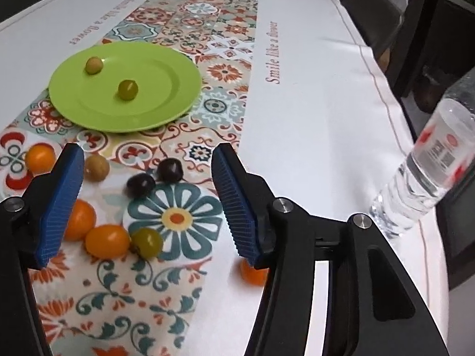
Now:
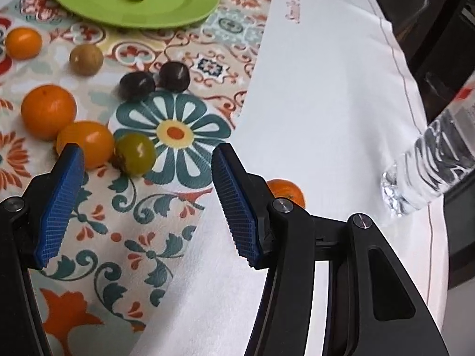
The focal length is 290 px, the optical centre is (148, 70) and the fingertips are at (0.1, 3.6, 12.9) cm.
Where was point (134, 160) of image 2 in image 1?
[147, 249]
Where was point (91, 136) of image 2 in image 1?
[111, 236]
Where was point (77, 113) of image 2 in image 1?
[97, 219]
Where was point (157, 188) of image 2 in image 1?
[168, 264]
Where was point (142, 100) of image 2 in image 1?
[147, 196]
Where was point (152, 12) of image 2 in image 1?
[144, 111]
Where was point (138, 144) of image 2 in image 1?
[147, 236]
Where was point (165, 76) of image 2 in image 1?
[162, 173]
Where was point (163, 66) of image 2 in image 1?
[160, 163]
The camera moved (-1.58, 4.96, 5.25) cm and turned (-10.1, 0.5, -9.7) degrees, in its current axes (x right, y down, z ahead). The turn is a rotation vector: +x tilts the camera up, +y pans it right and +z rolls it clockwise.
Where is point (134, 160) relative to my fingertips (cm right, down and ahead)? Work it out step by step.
In image 1: (147, 249)
Lens distortion: too large to triangulate
Estimated depth ≈ 17.7 cm
Right of the camera ≈ -0.9 cm
Down from the camera ≈ 5.7 cm
Offset = (right, down, depth) − fingertips = (-0.9, 5.7, 17.7) − (0.1, 3.6, 12.9) = (-1.0, 2.1, 4.8) cm
Is that point where the fingertips would close? no
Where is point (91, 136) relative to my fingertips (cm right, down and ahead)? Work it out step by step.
In image 1: (111, 236)
Lens distortion: too large to triangulate
Estimated depth ≈ 17.8 cm
Right of the camera ≈ -3.6 cm
Down from the camera ≈ 4.2 cm
Offset = (right, down, depth) − fingertips = (-3.6, 4.2, 17.8) − (0.1, 3.6, 12.9) = (-3.7, 0.6, 4.9) cm
Is that point where the fingertips would close? no
